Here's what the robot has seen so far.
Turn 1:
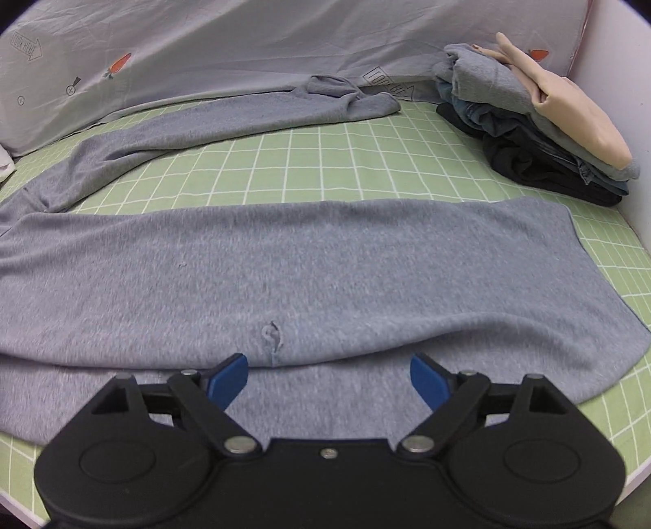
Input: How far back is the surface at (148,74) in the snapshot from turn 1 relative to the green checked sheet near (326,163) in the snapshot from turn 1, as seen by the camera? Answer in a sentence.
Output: From the camera, the surface at (148,74) in the snapshot from turn 1 is more distant than the green checked sheet near (326,163) in the snapshot from turn 1 by 9.0cm.
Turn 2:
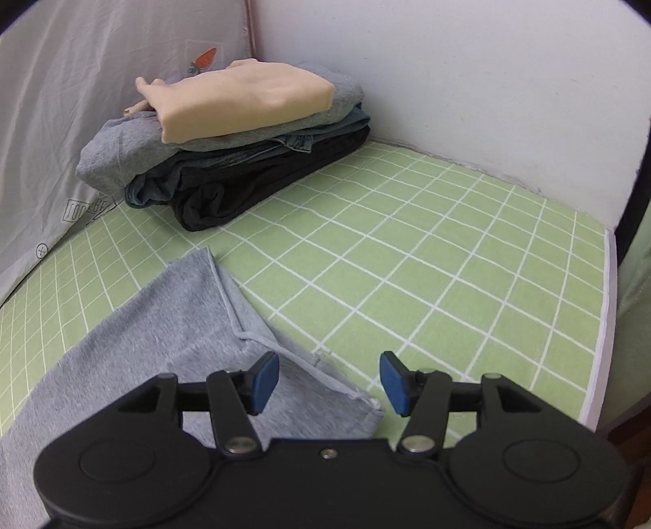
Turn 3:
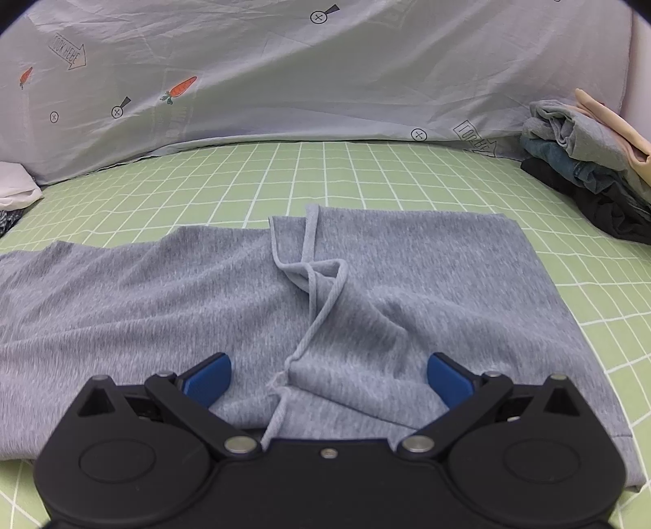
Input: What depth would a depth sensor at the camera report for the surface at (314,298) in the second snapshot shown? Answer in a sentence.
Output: The estimated depth of the surface at (314,298) in the second snapshot shown from the camera is 24.2cm.
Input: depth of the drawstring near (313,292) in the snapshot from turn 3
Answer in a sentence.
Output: As far as I can tell, the drawstring near (313,292) in the snapshot from turn 3 is 14.8cm from the camera.
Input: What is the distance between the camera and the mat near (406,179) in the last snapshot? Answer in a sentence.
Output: Relative to the camera, the mat near (406,179) in the last snapshot sits at a depth of 37.1cm.
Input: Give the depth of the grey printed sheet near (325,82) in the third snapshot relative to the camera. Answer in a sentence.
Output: The range from the camera to the grey printed sheet near (325,82) in the third snapshot is 45.0cm.
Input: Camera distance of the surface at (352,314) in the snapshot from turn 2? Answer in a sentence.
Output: The camera sees the surface at (352,314) in the snapshot from turn 2 at a depth of 22.7cm.
